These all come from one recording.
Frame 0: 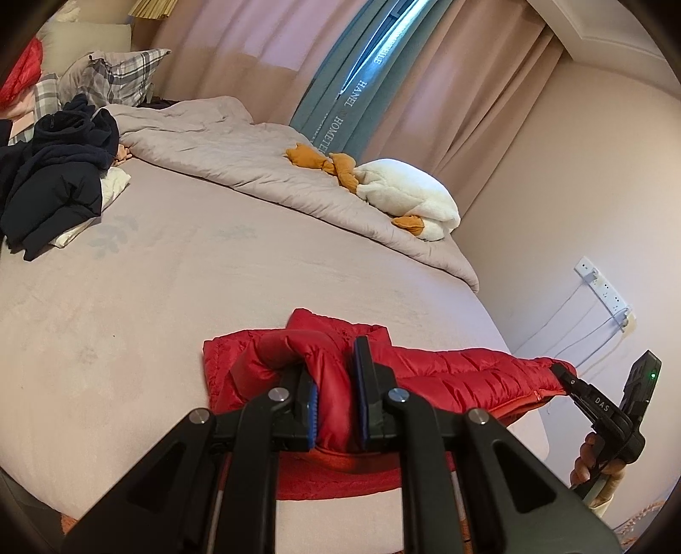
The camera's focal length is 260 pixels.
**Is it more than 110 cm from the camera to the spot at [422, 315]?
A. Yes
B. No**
B

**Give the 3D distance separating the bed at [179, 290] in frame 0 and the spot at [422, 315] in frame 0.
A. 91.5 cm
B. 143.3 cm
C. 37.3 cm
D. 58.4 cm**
D

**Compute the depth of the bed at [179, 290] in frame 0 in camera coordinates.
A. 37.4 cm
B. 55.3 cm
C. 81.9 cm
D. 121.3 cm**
A

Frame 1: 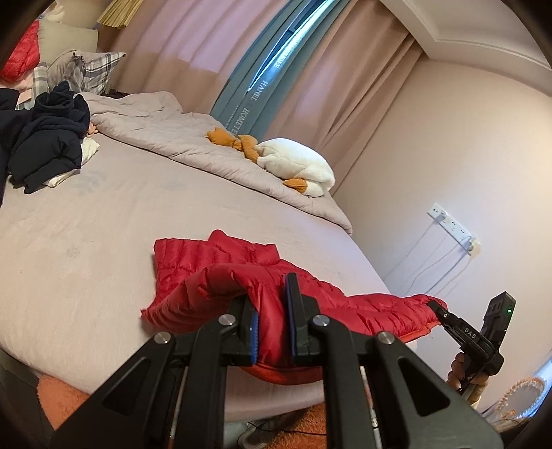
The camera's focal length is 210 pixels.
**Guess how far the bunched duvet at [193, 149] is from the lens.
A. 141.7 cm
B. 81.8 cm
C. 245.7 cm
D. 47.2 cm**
B

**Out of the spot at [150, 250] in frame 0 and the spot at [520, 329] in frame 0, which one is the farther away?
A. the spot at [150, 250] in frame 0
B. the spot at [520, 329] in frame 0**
B

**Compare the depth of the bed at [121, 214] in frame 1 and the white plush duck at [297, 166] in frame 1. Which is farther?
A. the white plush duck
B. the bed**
A

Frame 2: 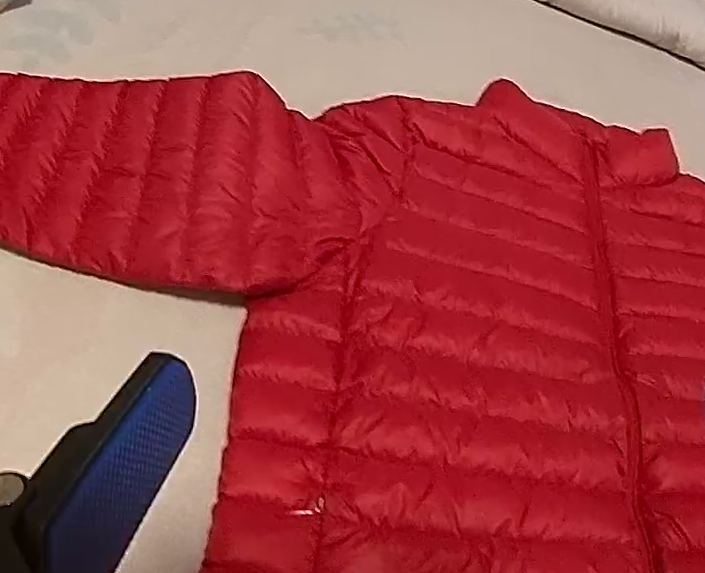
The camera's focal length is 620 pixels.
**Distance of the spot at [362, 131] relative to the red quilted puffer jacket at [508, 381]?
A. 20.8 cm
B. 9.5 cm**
A

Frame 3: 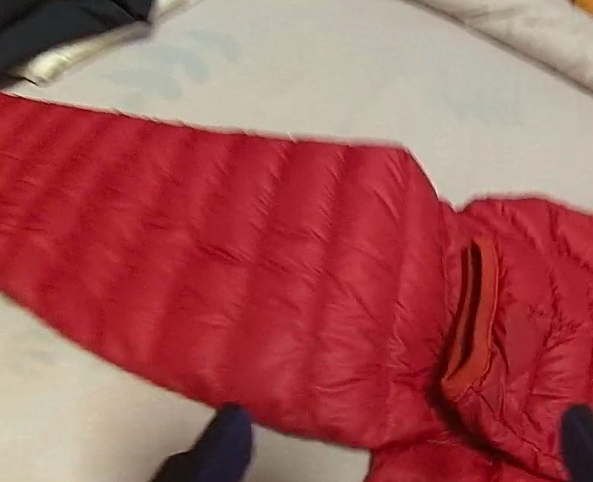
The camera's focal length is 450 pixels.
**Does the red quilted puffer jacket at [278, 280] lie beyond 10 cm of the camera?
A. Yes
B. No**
A

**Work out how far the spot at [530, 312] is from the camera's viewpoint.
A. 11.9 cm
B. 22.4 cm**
B

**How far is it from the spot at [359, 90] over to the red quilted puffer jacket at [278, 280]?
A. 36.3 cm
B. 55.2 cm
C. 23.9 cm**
C

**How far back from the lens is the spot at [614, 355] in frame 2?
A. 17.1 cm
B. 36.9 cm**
B

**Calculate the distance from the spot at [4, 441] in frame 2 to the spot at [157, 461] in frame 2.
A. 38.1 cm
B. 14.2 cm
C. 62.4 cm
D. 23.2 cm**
D

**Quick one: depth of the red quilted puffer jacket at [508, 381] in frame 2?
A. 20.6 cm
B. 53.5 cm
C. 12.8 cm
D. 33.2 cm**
D

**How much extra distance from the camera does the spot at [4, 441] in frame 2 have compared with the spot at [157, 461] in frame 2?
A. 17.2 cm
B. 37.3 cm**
A

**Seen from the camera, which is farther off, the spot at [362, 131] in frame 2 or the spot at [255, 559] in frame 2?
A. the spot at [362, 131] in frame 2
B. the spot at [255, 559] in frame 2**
A

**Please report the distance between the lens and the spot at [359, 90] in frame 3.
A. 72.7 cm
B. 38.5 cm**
B

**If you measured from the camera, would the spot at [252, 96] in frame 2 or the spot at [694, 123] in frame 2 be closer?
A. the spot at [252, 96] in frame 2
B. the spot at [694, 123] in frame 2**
A

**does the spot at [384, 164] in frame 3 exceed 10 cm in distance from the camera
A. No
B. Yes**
B

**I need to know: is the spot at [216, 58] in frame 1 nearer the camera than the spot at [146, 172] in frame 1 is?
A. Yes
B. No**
B

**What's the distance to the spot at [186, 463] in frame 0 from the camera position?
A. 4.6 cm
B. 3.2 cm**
A

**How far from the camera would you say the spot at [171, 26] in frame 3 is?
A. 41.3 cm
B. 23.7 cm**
A

